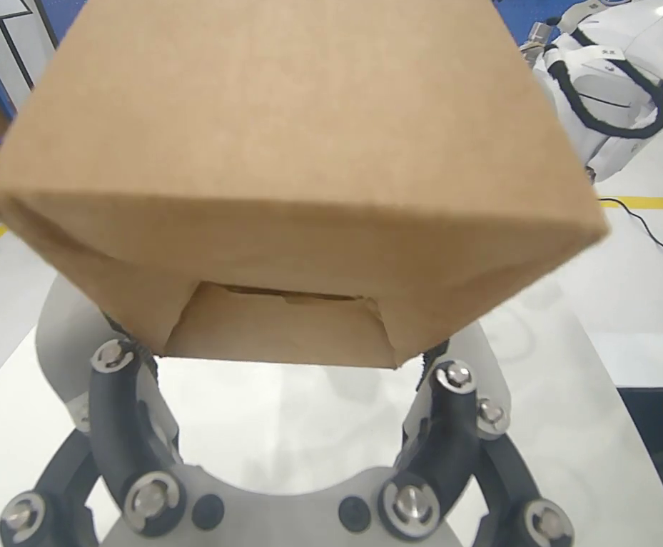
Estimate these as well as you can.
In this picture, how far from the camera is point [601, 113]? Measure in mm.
230 millimeters
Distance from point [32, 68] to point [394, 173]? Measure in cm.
374.0 centimeters
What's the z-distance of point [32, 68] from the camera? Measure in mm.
2349 millimeters
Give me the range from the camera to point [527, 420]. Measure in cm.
29.9 centimeters
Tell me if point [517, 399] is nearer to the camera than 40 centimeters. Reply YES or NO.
YES
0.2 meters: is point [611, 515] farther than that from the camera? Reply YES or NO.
YES
